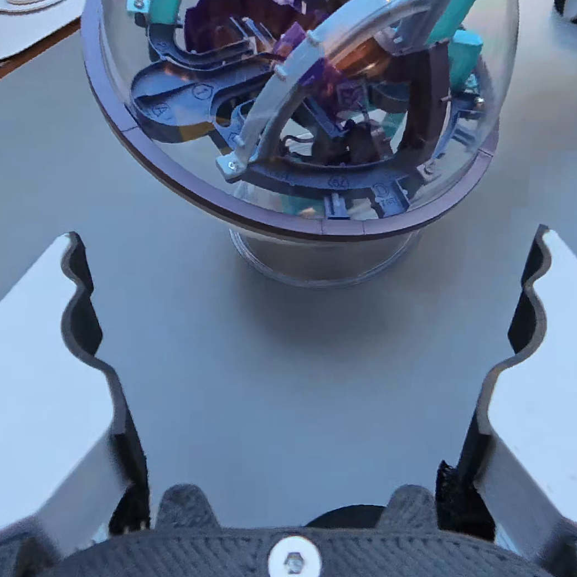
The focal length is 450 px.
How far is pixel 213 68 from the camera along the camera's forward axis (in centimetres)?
14.3

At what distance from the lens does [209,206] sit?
0.476ft

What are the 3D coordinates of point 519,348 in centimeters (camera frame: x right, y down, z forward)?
(5.3, 1.3, 10.1)

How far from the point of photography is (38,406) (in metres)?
0.077

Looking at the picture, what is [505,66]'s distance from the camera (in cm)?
15.9

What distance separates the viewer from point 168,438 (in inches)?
7.67

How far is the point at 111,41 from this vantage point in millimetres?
145

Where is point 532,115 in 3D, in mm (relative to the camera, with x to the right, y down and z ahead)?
(158, -113, 273)

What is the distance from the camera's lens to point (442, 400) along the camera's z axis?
0.187 meters

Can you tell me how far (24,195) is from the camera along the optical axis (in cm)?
29.4

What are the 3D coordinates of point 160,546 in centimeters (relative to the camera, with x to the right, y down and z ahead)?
(-1.5, 3.0, 5.5)

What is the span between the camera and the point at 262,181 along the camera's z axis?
0.484ft
